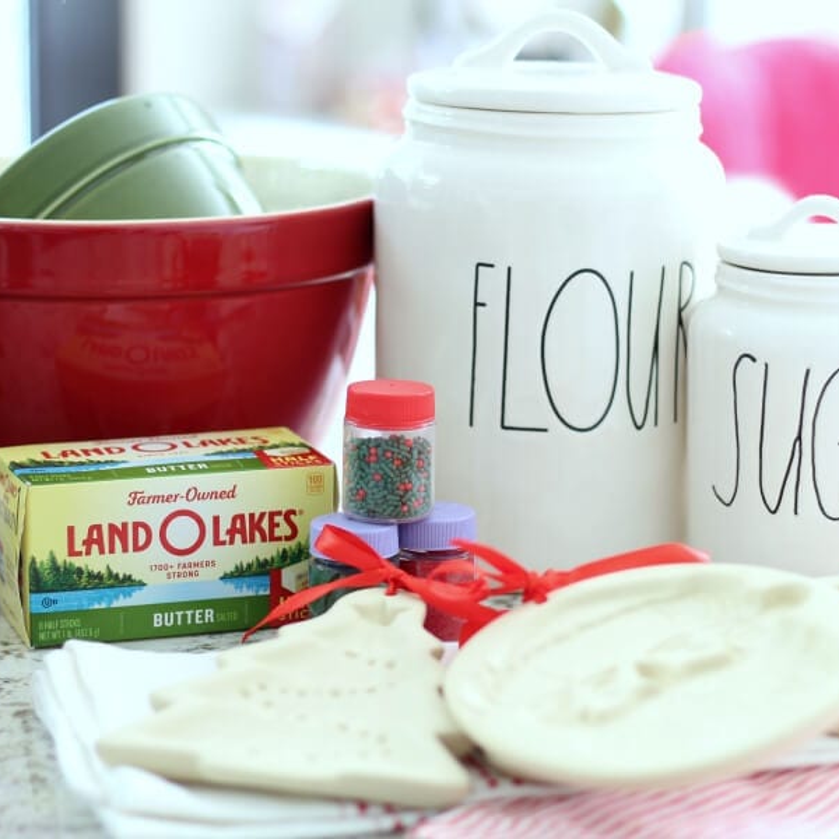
What's the range from the camera to the red mixing bowl at (115, 318) in mm? Leave out the unit.
Answer: 1013
What depth does the camera see the red ribbon bow at (464, 579) at in mm? Leave out the unit.
Answer: 952
What's the end-to-end length of the red ribbon bow at (464, 579) in mm? Leave out the unit.
Answer: 188
How far back from the lens is the christmas tree shaped cookie in mm? Leave out the unit.
Answer: 843
